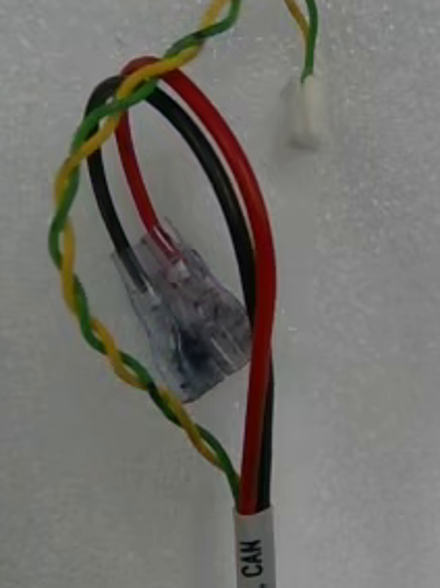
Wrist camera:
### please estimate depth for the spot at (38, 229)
113 mm

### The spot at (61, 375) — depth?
118 mm

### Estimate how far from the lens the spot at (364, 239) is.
111 mm

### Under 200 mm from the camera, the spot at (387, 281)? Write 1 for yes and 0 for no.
1

